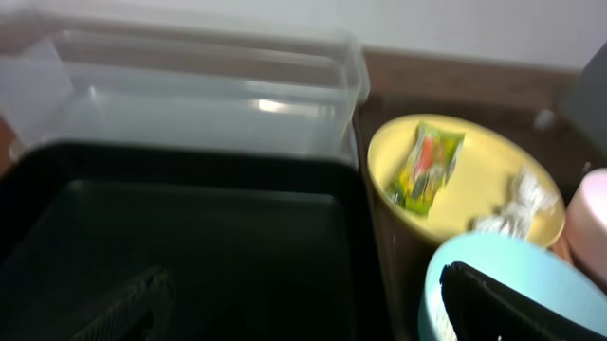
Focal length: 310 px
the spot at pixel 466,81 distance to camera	49.1 cm
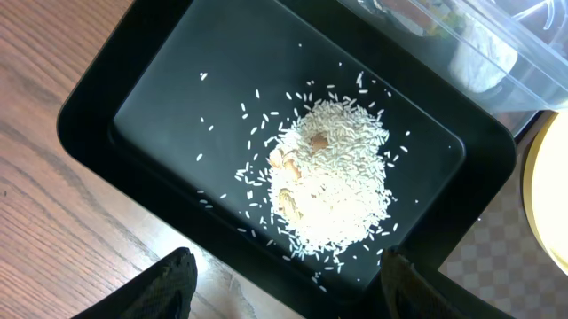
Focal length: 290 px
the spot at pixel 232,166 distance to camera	22.8 cm
